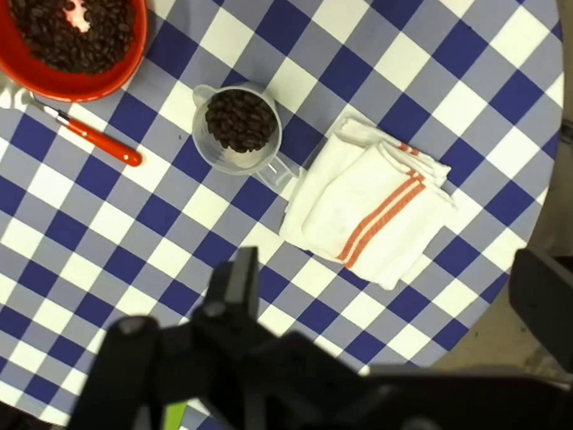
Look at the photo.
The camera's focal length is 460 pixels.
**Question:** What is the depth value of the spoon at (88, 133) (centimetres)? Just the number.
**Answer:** 51.0

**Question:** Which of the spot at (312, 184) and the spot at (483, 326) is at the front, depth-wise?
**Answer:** spot at (312, 184)

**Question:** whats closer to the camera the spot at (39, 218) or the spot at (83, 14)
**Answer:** spot at (83, 14)

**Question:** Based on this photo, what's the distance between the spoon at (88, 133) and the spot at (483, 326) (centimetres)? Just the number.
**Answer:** 142.9

